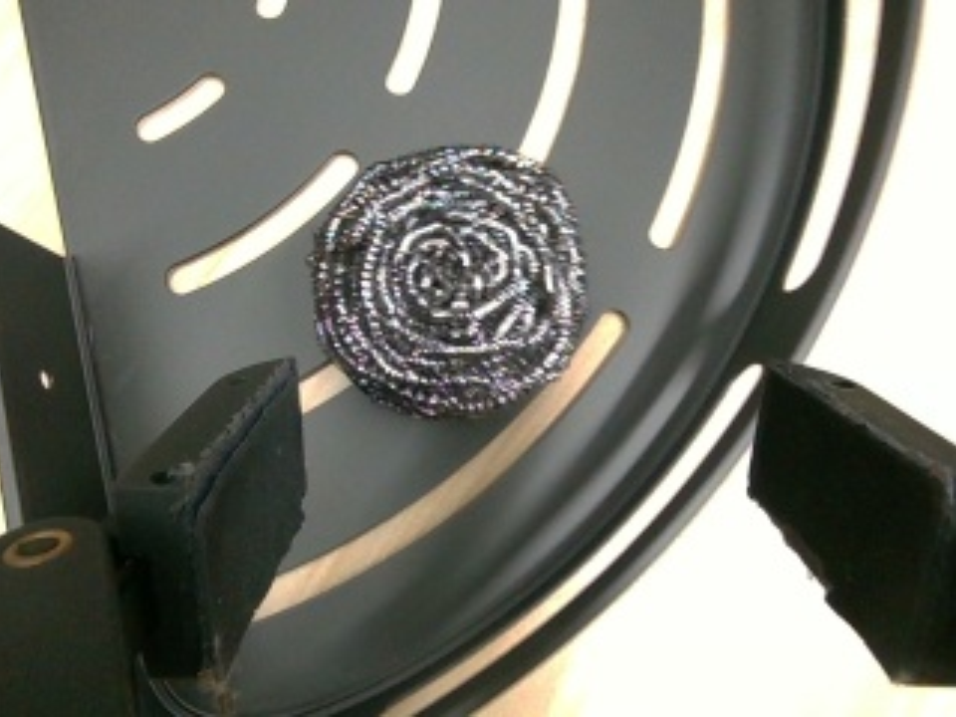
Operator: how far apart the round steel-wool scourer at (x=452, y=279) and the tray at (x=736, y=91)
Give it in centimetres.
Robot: Just about 11.0 cm.
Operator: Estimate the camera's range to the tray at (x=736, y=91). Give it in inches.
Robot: It's about 7.0 in away.
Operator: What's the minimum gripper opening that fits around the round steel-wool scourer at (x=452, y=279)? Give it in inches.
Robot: Looks like 2.1 in.
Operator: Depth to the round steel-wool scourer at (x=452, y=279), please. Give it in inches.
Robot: The camera is 4.9 in from the round steel-wool scourer at (x=452, y=279).
